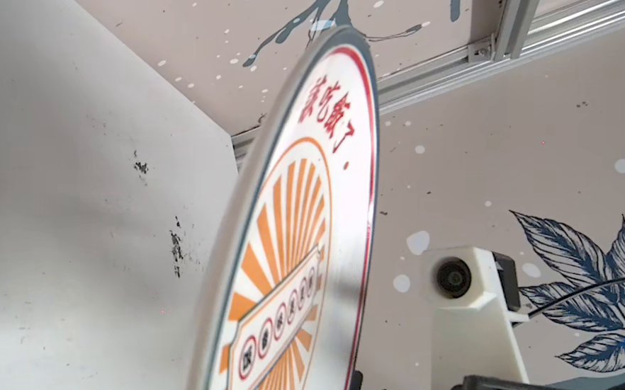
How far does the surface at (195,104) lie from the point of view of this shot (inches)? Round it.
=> 28 inches.
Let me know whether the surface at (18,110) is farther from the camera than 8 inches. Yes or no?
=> Yes.
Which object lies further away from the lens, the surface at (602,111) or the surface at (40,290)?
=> The surface at (602,111).
